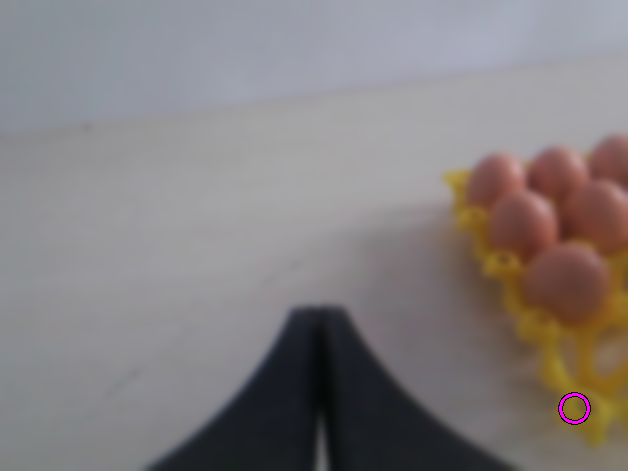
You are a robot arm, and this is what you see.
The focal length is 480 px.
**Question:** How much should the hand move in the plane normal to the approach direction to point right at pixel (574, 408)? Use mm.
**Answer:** 123 right; 96 down

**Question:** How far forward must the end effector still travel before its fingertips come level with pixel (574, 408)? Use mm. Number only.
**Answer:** 83

